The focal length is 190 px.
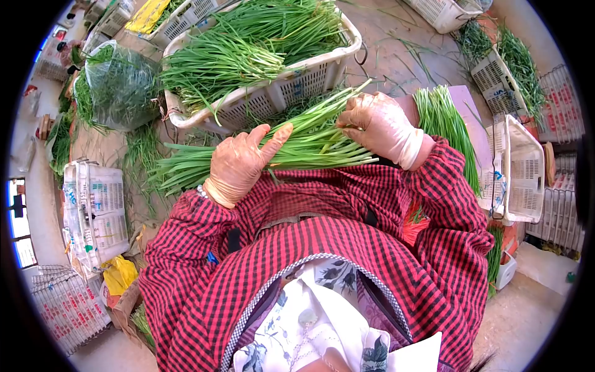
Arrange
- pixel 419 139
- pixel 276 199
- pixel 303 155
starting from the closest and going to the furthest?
pixel 419 139, pixel 303 155, pixel 276 199

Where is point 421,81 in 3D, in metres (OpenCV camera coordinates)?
(0.660, -0.540, 0.761)

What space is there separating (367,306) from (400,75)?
3.357 ft

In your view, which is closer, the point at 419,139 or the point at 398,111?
the point at 419,139

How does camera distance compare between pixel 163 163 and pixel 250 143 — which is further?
pixel 163 163

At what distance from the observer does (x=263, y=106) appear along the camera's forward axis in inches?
26.26

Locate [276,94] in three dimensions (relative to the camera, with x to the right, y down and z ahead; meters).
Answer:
(-0.078, -0.303, 0.605)

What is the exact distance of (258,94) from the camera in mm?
564

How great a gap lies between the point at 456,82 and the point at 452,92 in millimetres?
528

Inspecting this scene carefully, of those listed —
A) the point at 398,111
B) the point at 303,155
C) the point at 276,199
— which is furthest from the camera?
the point at 276,199

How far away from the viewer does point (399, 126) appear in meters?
0.230

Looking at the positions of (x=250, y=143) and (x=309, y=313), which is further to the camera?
(x=250, y=143)

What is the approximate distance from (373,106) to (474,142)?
23.70 inches

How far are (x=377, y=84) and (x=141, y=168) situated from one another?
1427mm

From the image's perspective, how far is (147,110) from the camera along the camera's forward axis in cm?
73.9

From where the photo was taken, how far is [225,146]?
27.6 cm

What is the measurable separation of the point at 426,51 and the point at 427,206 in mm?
1085

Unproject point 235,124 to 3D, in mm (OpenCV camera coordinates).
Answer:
(-254, -226, 704)

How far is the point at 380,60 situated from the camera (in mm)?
777

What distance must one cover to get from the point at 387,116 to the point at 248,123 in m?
0.626

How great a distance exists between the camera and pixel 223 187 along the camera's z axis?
288mm

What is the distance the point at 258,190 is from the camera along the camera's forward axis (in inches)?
19.65

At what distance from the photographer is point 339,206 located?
410 mm
